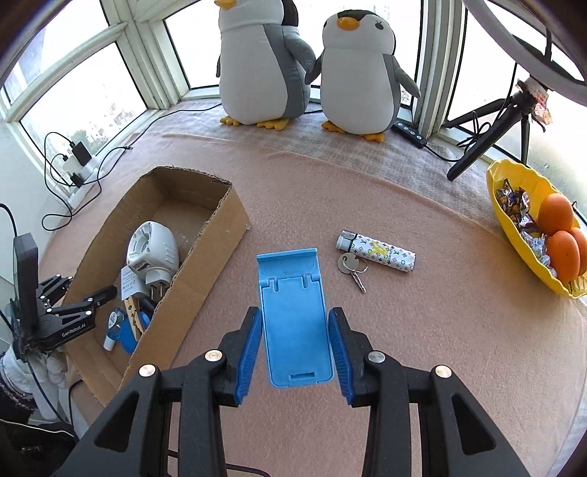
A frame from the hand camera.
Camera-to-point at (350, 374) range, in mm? 72 millimetres
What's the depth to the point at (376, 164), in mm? 285 millimetres
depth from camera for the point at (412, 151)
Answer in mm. 293 millimetres
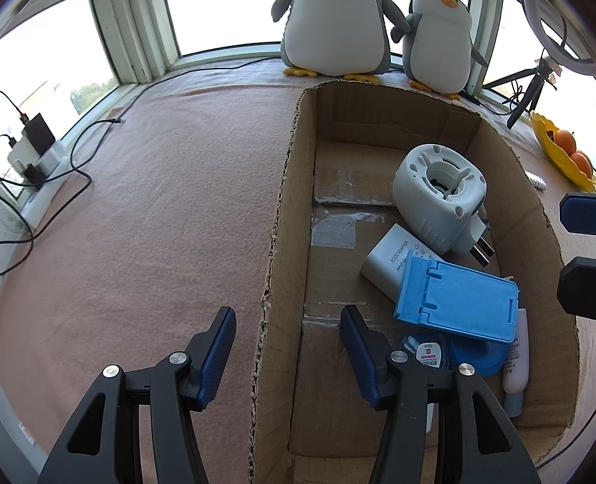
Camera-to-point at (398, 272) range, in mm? 118 millimetres
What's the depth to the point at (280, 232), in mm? 91 millimetres
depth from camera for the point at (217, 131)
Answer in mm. 232 millimetres
